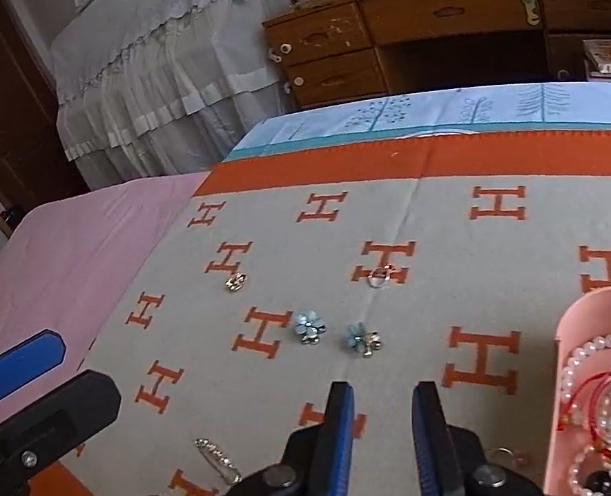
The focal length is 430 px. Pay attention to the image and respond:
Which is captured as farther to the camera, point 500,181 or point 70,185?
point 70,185

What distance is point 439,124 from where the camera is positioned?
0.454m

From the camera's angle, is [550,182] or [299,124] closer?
[550,182]

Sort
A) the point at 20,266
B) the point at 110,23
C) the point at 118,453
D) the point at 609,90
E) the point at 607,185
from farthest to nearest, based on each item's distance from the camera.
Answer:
the point at 110,23 → the point at 20,266 → the point at 609,90 → the point at 118,453 → the point at 607,185

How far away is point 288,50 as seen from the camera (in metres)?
1.273

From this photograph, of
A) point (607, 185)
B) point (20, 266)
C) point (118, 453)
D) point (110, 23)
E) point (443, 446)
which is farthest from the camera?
point (110, 23)

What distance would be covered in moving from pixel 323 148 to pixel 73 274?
0.752 m

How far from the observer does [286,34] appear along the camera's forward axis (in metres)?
1.231

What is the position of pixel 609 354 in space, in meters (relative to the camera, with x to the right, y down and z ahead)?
(0.171, 0.059, 0.188)

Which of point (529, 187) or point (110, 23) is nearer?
point (529, 187)

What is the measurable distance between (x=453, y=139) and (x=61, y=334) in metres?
0.803

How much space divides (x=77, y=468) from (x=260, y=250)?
280 mm

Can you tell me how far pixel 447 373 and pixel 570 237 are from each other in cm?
14.1

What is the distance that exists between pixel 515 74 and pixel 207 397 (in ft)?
4.126

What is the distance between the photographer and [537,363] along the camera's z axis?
0.213m

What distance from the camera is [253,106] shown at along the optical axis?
1.418 m

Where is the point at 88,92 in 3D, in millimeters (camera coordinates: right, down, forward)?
(-1116, -784, 1828)

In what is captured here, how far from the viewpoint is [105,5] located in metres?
1.616

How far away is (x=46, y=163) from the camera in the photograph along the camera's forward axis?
2860 millimetres

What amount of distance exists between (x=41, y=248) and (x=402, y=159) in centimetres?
129.6

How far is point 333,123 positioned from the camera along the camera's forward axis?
1.854 ft

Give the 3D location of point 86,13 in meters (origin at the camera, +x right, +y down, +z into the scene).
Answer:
(-1.182, -1.212, 1.728)

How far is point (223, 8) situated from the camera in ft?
4.165
